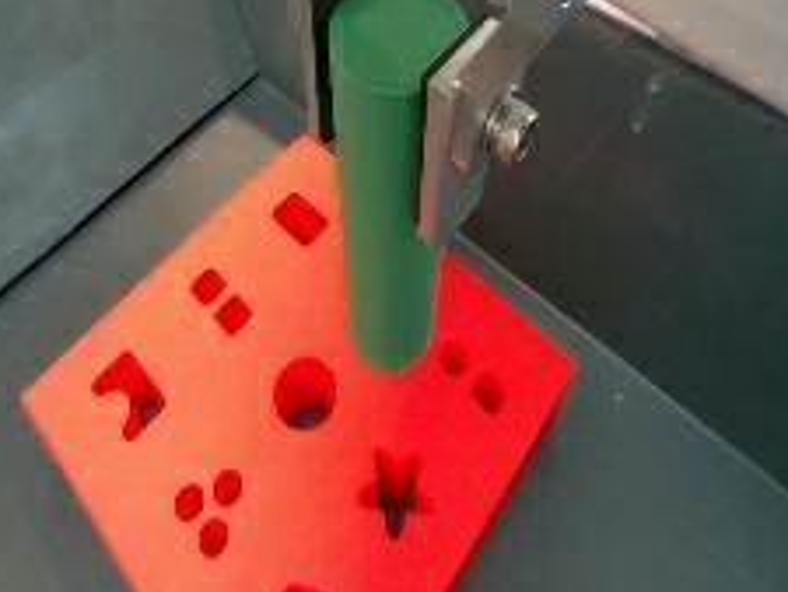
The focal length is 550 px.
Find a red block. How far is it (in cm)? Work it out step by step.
Position in the image: (222, 432)
Edges: (120, 302), (447, 587)
Span in the image = √((447 − 120)² + (587 − 302)²) = 434 px
Actual span ≈ 22.9 cm
Distance from the camera = focal length × actual span / span in the image = 550 × 22.9 / 434 = 29.0 cm
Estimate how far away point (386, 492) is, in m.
0.31
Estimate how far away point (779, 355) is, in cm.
30.9
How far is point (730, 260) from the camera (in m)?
0.31
